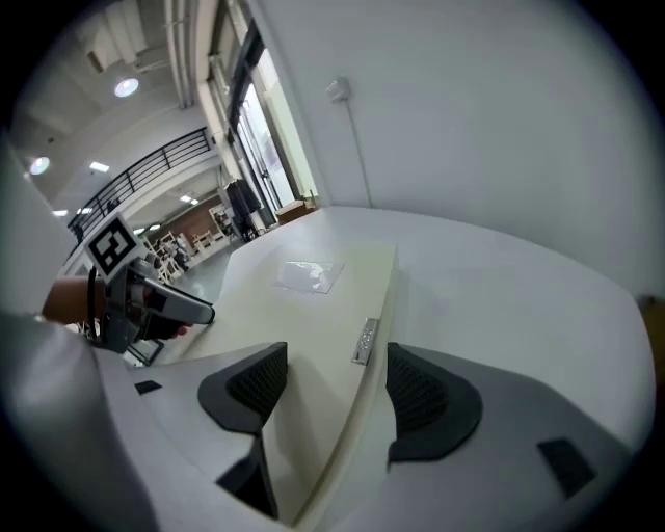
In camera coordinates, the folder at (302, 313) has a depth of 12.8 cm.
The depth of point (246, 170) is 272.1 cm.
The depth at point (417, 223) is 39.0 cm.
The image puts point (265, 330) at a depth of 12.4 cm.
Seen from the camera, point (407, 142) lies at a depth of 38.8 cm.
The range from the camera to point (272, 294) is 15.2 cm.
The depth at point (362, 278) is 13.8 cm.
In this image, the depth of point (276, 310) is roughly 13.7 cm.
